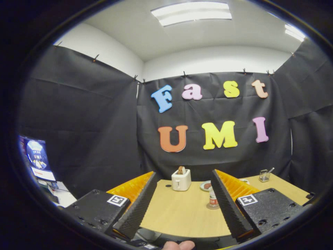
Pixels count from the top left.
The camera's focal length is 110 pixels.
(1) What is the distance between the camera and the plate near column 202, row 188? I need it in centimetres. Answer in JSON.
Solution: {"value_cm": 75.3}
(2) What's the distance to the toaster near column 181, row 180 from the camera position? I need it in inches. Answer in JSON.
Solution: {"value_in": 30.7}
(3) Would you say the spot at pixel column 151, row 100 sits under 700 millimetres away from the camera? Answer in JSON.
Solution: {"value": false}
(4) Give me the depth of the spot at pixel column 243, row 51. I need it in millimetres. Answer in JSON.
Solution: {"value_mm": 1399}
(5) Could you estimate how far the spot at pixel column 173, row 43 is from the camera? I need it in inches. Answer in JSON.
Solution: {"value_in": 69.3}
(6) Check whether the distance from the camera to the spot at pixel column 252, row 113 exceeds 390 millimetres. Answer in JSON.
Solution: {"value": true}
